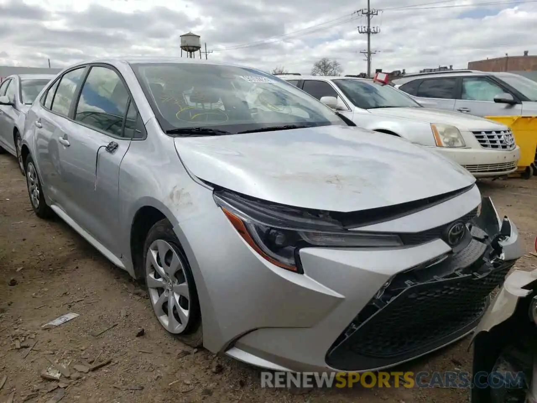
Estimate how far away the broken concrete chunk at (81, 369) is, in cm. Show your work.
Edge pixels: (73, 366), (89, 370)
Physical size ≈ 8.3 cm
Size in the image = √((89 − 73)² + (370 − 366)²) = 16 px
Focal length ≈ 430 px
Distance from the camera = focal length × physical size ÷ size in the image = 430 × 8.3 ÷ 16 = 223.1 cm
